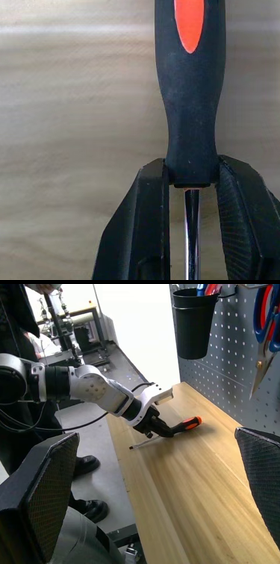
What distance is the slim screwdriver at pixel (189, 72) from the camera at?

8.7 cm

Estimate the true distance between the slim screwdriver at pixel (189, 72) and the surface at (97, 68).

4.1 cm

Relative to the camera, is the surface at (267, 239) farther off than the surface at (64, 207)? Write 1 for yes and 0 for no.

0

Camera distance of the surface at (115, 129)?

11.0 cm

Length of the straight line joining the surface at (267, 239) and the surface at (64, 207)?

7.3 cm

